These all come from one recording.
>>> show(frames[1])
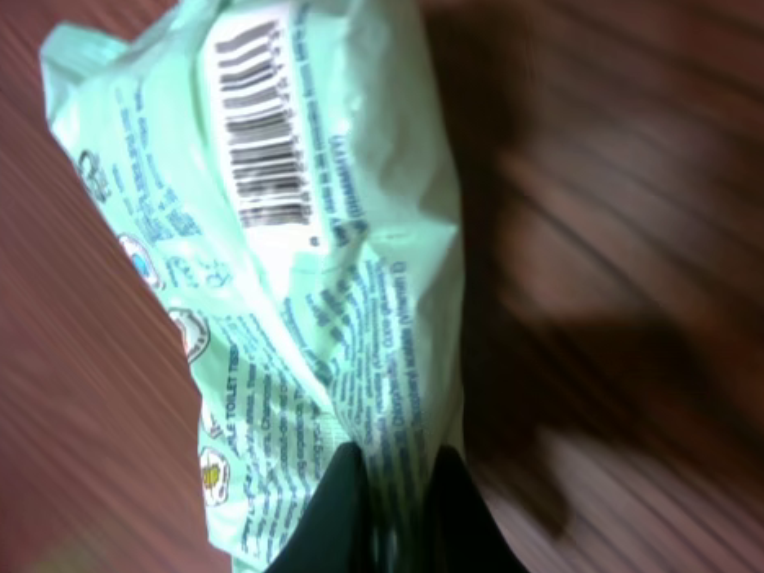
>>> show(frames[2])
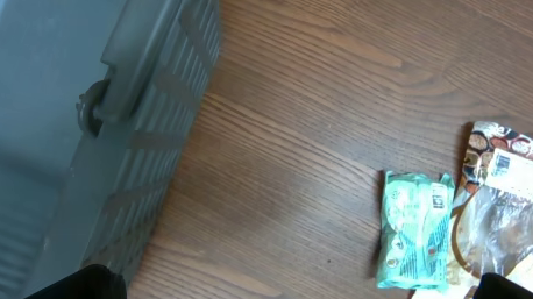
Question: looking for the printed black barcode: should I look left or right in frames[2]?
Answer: right

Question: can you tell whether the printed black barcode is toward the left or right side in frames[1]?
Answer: left

